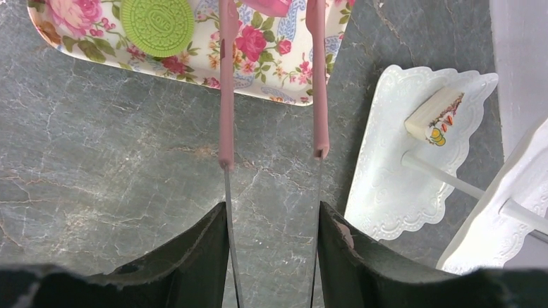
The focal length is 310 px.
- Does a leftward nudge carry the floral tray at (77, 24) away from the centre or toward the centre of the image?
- Away from the centre
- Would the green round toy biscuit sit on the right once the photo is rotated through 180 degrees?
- Yes
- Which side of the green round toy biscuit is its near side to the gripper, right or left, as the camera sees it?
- Right
